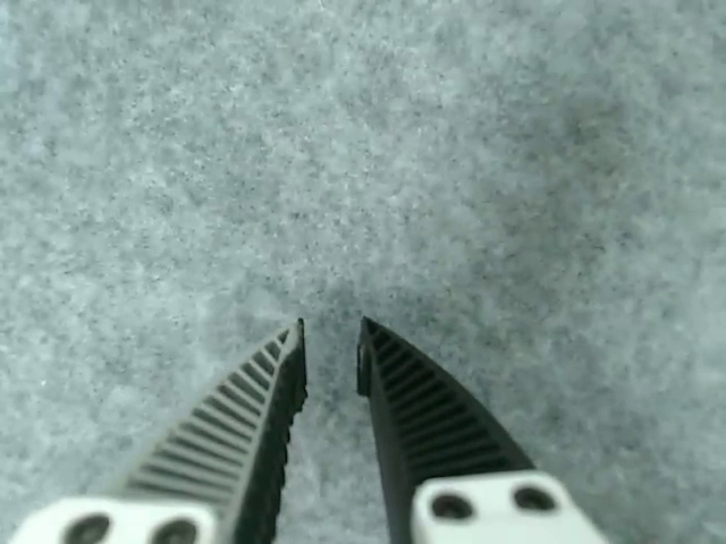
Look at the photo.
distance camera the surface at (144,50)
137 millimeters

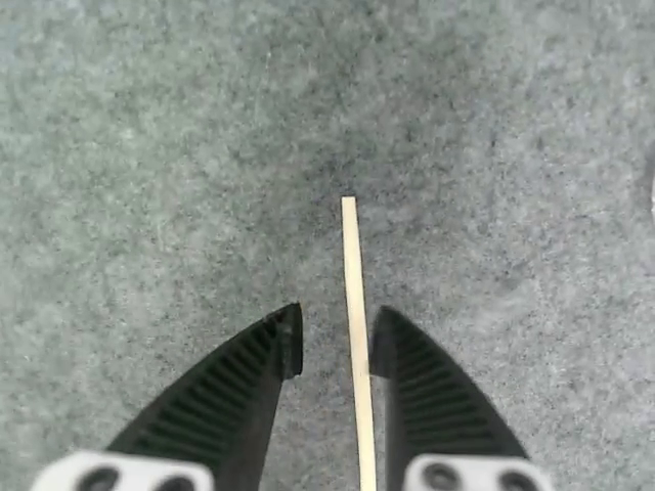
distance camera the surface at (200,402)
91 millimeters

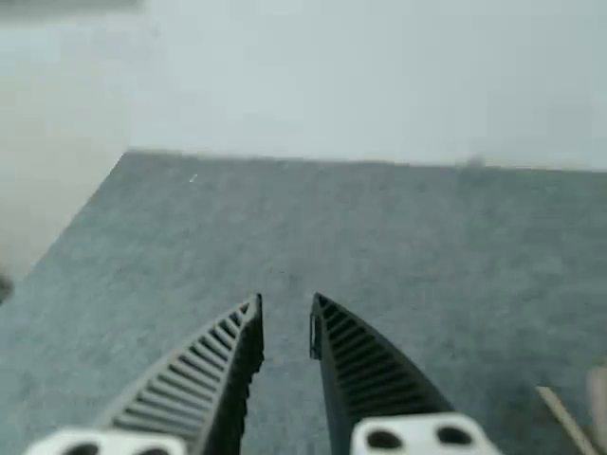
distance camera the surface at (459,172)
505 millimeters

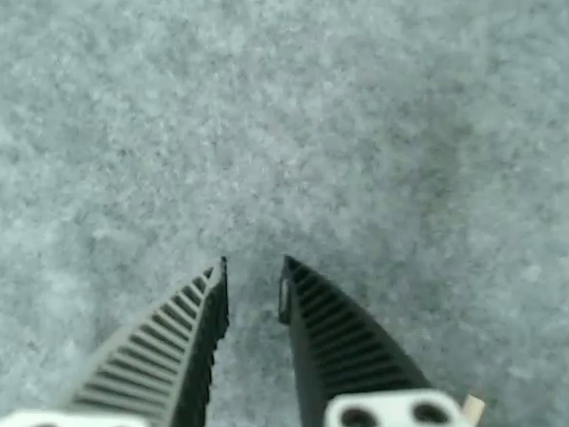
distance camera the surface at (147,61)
151 millimeters

